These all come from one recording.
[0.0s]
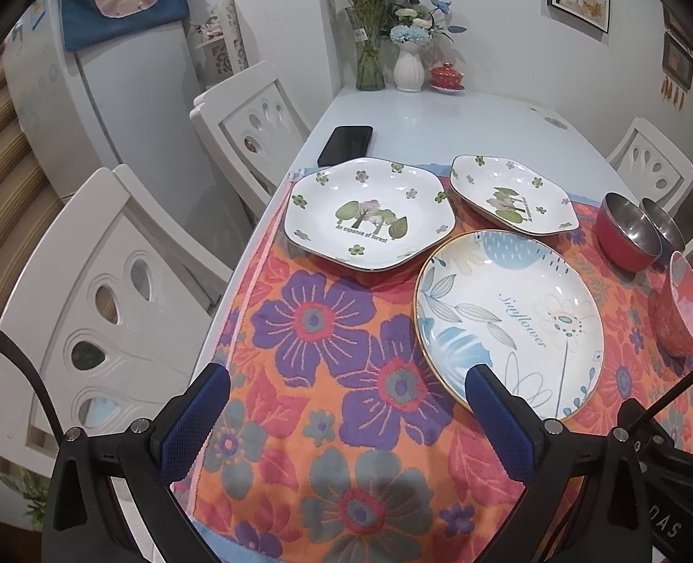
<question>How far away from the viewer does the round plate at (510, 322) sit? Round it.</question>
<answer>~23 cm</answer>
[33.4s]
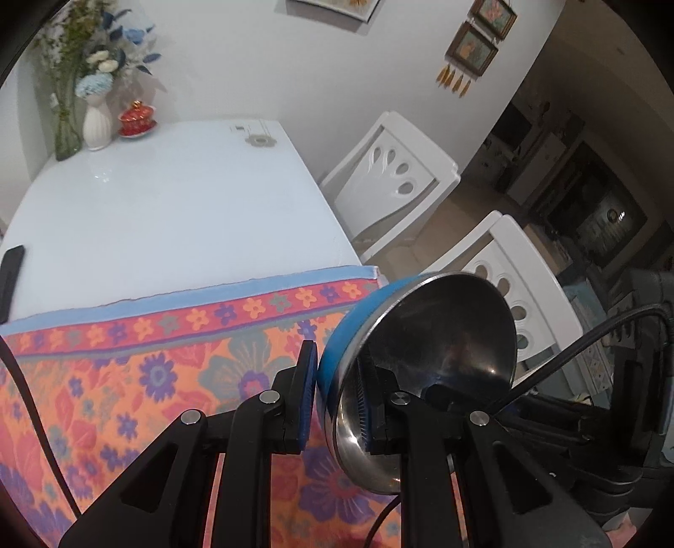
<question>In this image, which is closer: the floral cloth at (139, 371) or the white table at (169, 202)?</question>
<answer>the floral cloth</answer>
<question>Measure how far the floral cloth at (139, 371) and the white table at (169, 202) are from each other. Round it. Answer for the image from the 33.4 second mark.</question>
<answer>~30 cm</answer>
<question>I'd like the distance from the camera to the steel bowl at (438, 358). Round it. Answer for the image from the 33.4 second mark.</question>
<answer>~15 cm</answer>
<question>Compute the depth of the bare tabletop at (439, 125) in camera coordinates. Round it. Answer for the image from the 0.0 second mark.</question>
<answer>~52 cm</answer>
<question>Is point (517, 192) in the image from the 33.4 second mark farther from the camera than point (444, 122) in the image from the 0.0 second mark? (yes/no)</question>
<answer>yes</answer>
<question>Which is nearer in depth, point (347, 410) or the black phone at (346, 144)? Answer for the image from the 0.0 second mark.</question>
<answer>point (347, 410)</answer>
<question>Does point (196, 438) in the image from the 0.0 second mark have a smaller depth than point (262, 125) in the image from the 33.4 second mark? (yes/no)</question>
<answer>yes</answer>
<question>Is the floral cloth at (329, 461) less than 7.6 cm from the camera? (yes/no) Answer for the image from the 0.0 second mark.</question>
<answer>no</answer>
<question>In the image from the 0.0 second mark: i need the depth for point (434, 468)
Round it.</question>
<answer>~17 cm</answer>
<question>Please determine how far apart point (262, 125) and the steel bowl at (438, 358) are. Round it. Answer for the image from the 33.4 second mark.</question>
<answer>~79 cm</answer>
